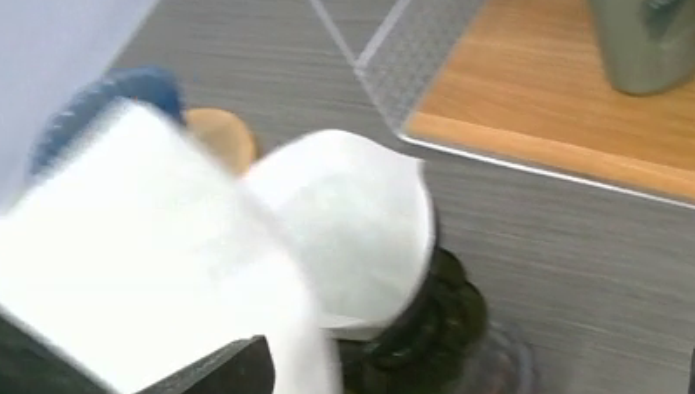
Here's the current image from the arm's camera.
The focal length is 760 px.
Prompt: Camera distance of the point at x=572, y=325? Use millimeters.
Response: Approximately 453 mm.

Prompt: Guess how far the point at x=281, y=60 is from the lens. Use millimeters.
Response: I'd say 746 mm.

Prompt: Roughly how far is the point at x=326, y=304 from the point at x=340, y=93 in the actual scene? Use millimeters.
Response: I get 398 mm.

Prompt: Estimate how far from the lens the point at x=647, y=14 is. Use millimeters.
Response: The depth is 451 mm.

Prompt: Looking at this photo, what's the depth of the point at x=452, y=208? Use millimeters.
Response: 551 mm or so.

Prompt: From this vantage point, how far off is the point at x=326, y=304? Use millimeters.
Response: Around 305 mm.

